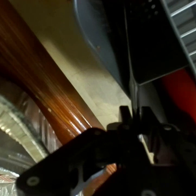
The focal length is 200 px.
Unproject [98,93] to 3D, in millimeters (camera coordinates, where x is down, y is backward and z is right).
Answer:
(-9, -384, 2)

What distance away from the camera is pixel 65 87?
199 mm

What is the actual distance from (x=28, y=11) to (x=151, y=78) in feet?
0.708

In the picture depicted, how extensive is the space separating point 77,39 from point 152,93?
15.6cm

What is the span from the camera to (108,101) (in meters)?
0.398

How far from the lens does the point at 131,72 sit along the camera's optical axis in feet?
0.563

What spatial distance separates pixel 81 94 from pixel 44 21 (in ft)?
0.485

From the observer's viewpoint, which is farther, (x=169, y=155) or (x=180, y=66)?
(x=180, y=66)

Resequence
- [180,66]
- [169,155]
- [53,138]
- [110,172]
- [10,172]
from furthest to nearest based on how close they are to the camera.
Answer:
1. [110,172]
2. [53,138]
3. [180,66]
4. [10,172]
5. [169,155]

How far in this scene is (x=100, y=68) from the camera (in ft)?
1.131

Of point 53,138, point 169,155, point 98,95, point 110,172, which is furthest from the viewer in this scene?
point 98,95

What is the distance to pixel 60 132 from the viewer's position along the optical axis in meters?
0.211

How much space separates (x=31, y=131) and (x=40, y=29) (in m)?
0.231

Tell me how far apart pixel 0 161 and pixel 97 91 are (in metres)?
0.261

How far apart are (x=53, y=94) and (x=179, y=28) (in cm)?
17.0

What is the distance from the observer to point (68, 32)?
30.9 cm

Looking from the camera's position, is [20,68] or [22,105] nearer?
[22,105]

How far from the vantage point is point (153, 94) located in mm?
229

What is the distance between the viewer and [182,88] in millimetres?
217

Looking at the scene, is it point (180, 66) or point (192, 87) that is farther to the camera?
point (192, 87)

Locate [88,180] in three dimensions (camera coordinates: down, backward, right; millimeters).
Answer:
(48, -115, -6)

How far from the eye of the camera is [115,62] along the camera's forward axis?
0.166 meters

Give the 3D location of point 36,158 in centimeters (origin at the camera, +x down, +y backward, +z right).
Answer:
(3.8, -12.6, -3.9)
